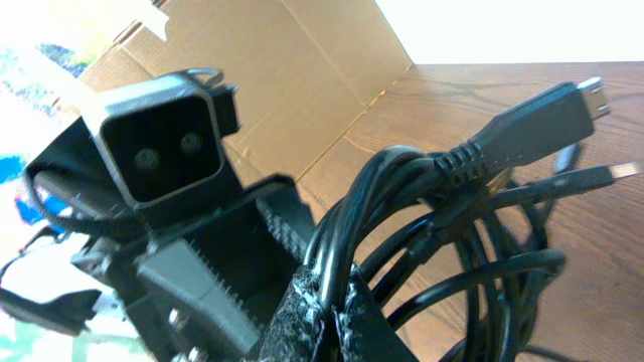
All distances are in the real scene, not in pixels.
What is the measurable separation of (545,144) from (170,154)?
0.151m

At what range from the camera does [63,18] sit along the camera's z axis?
72.8 cm

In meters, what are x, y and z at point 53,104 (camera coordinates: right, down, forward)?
(-0.631, -0.179, 0.769)

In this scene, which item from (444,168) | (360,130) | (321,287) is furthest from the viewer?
(360,130)

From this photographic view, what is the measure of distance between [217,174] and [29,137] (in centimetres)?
90.5

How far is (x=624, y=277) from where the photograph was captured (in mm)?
370

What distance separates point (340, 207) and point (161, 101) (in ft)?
0.264

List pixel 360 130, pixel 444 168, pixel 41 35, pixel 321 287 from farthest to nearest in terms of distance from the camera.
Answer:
pixel 360 130
pixel 41 35
pixel 444 168
pixel 321 287

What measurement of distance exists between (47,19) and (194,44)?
1.005 feet

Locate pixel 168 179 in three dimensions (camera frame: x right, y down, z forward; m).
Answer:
(-0.063, 0.000, 0.136)

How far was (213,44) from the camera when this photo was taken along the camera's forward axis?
0.848 m

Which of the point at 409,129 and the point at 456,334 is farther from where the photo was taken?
the point at 409,129

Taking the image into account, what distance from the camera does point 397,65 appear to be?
1.053 m

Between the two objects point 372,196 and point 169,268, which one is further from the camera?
point 169,268

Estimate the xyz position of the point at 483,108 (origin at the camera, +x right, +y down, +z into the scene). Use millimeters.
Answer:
(361, -156, 712)

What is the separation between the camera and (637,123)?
47.5cm

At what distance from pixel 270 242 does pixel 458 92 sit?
0.809m

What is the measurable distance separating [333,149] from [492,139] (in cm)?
91.3

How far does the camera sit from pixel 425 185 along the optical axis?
11.3cm

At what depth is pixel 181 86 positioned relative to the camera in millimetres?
127

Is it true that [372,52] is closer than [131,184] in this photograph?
No

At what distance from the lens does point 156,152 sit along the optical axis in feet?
0.423

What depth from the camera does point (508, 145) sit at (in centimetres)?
12.8
